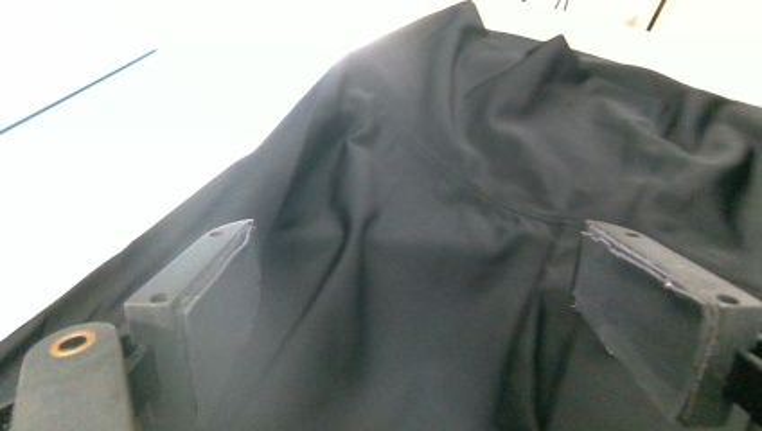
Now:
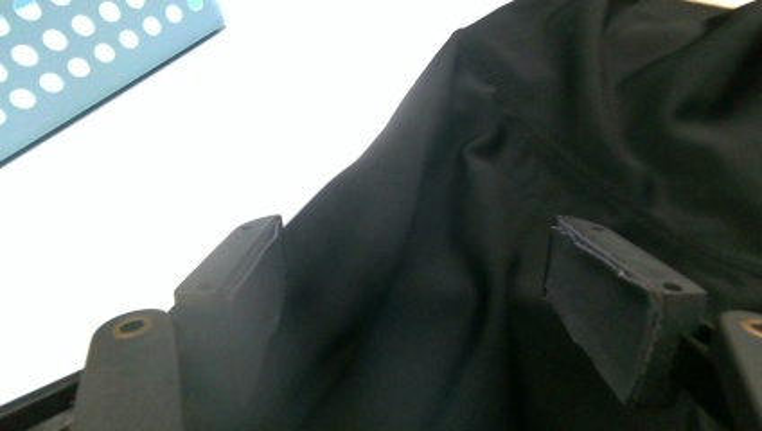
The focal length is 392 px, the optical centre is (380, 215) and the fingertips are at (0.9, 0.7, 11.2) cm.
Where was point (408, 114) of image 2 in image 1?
[305, 112]
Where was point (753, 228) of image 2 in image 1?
[541, 188]
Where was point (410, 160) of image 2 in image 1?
[304, 145]
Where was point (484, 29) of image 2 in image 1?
[367, 52]
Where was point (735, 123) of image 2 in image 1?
[535, 121]
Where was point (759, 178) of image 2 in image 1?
[547, 155]
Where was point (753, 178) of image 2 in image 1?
[544, 155]
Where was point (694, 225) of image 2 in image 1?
[501, 189]
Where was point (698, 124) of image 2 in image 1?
[510, 122]
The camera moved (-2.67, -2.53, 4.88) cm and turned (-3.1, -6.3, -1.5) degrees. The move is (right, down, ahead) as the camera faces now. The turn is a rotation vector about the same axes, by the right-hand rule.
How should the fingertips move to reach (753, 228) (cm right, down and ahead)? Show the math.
In image 1: (541, 188)
Lens distortion: small
With the camera's turn undone = (541, 188) rotated by (3.1, 6.3, 1.5) degrees = (596, 170)
Shift in x = 596 - 753 = -157 px
Pixels from centre = 596 - 380 = 216 px
Depth = (focal length * move right - pixels from centre * move ahead) / shift = (392 * (-2.67) - 216 * 4.88) / (-157) = (-1046.64 - 1054.08) / (-157) = -2100.72 / (-157) = 13.4 cm
Right of the camera ≈ 12.9 cm
Down from the camera ≈ 0.5 cm
From the fingertips = (right, down, depth) - fingertips = (12.9, 0.5, 13.4) - (0.9, 0.7, 11.2) = (12.0, -0.2, 2.2) cm
Would the fingertips close on that exact spot? no
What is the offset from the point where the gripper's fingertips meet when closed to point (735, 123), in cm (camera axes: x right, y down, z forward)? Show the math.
In image 1: (535, 121)
Lens distortion: small
With the camera's turn undone = (535, 121) rotated by (3.1, 6.3, 1.5) degrees = (593, 98)
Shift in x = 593 - 735 = -142 px
Pixels from centre = 593 - 380 = 213 px
Depth = (focal length * move right - pixels from centre * move ahead) / shift = (392 * (-2.67) - 213 * 4.88) / (-142) = (-1046.64 - 1039.44) / (-142) = -2086.08 / (-142) = 14.7 cm
Right of the camera ≈ 13.5 cm
Down from the camera ≈ -3.5 cm
From the fingertips = (right, down, depth) - fingertips = (13.5, -3.5, 14.7) - (0.9, 0.7, 11.2) = (12.6, -4.2, 3.5) cm
Would the fingertips close on that exact spot? no
